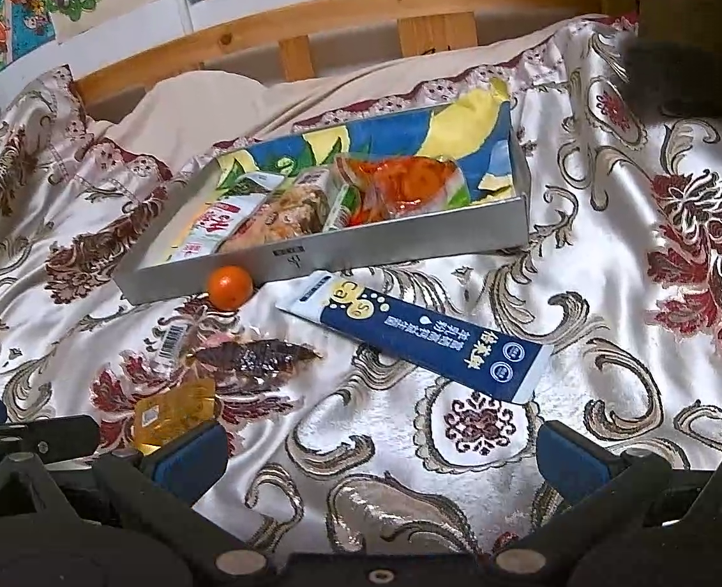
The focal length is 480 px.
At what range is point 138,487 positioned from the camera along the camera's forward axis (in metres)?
0.07

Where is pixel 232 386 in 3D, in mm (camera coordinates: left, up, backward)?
(80, -57, -285)

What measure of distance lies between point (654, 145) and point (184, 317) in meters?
0.40

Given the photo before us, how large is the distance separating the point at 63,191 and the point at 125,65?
0.30m

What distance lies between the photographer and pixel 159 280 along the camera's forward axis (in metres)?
0.38

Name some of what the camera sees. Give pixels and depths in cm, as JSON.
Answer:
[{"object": "blue-and-white snack box", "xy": [428, 342], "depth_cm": 26.3}, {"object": "silver tray", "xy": [409, 246], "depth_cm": 31.7}]

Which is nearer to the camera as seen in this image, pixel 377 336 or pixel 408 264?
pixel 377 336

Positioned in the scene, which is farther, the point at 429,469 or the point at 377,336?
the point at 377,336

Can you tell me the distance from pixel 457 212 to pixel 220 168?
37.8 centimetres

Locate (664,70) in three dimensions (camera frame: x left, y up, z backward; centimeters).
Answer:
(-24.1, 18.3, -29.6)

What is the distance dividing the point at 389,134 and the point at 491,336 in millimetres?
323

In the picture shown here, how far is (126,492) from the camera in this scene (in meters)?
0.07

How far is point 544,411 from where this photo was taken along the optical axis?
215mm

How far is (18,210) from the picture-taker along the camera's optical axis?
21.39 inches

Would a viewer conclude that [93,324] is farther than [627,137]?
Yes

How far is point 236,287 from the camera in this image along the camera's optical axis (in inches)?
13.23

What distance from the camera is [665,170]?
31.0cm

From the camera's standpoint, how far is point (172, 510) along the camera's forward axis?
0.07 m
